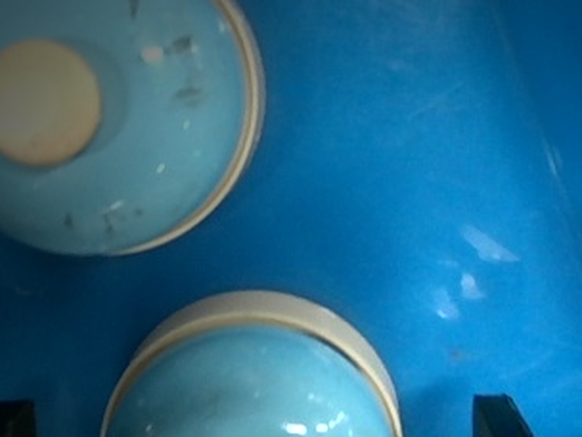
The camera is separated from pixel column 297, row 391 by one hundred forty-two millimetres.
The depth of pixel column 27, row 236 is one hundred forty-two millimetres.
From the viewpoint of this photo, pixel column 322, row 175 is one hundred sixty-two millimetres away.
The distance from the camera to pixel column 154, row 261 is one hundred sixty-eight millimetres.
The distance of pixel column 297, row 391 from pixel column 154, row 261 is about forty-seven millimetres.
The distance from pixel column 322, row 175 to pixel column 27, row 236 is sixty-two millimetres.
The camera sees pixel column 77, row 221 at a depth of one hundred thirty-six millimetres.
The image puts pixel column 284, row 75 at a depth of one hundred fifty-eight millimetres.
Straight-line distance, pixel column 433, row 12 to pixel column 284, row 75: thirty-four millimetres.
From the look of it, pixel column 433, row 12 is one hundred fifty-two millimetres from the camera.
